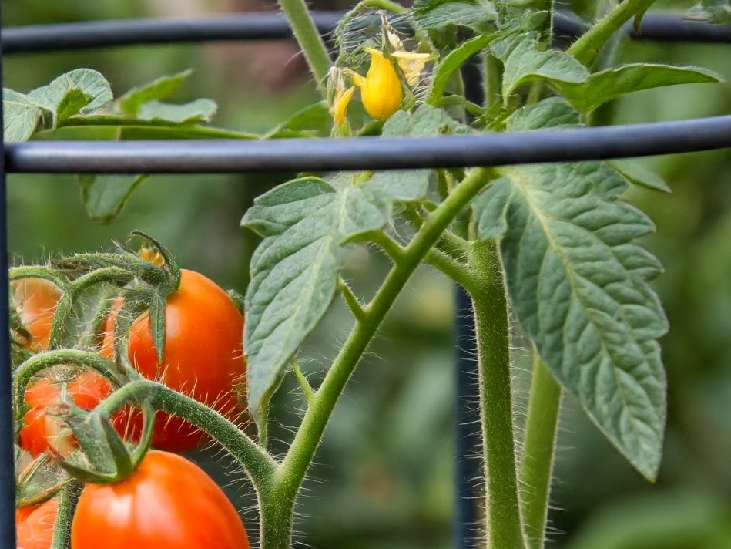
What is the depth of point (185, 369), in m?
1.00
